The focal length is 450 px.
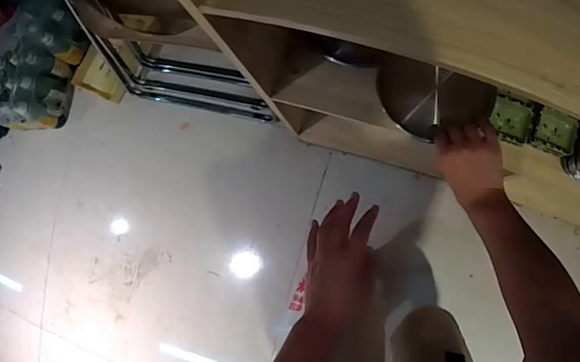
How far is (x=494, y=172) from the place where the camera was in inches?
19.41

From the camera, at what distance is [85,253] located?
4.157 ft

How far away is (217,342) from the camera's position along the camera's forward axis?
1214mm

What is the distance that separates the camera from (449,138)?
543mm

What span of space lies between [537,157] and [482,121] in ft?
0.55

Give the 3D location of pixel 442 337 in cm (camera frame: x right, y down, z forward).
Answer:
(24.6, 25.5, 66.4)

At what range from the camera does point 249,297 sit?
122.4 cm

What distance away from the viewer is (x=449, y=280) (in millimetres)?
1056

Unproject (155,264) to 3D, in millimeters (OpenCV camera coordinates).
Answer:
(-393, 224, 1225)

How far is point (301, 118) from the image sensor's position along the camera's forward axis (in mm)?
1037

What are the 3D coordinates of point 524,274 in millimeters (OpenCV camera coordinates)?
(224, 86, 379)

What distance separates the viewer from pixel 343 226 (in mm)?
490

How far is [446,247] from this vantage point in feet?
3.58
